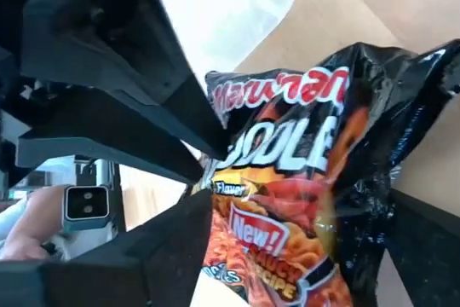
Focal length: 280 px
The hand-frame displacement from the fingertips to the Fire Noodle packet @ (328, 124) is 0.9 centimetres right, 3.3 centimetres up and 1.0 centimetres back.
